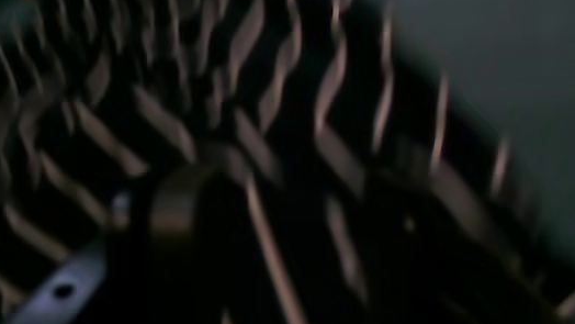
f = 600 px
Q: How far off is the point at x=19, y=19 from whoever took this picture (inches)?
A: About 19.1 inches.
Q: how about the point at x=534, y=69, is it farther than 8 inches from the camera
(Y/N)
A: Y
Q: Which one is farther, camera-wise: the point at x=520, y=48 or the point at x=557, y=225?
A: The point at x=520, y=48 is deeper.
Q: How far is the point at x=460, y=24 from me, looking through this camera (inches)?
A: That's 12.4 inches.
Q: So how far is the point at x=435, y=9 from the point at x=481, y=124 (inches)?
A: About 3.0 inches.
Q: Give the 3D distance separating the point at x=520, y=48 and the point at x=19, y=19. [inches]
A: The distance is about 14.9 inches.
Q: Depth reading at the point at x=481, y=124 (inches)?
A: 11.1 inches.
